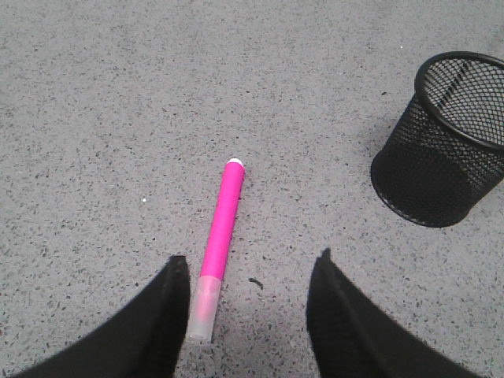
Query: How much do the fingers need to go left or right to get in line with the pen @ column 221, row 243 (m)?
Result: 0.018 metres left
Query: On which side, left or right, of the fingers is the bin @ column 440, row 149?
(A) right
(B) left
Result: A
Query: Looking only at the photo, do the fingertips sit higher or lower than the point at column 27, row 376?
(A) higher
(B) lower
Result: A
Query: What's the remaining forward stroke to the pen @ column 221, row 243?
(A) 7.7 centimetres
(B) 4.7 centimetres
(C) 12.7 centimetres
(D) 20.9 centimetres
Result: C
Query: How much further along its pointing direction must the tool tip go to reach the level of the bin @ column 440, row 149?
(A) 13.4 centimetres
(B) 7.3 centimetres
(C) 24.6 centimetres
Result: A
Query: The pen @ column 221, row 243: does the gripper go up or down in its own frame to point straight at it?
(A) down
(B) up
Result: A
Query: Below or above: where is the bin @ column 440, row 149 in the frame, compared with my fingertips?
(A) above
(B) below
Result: A
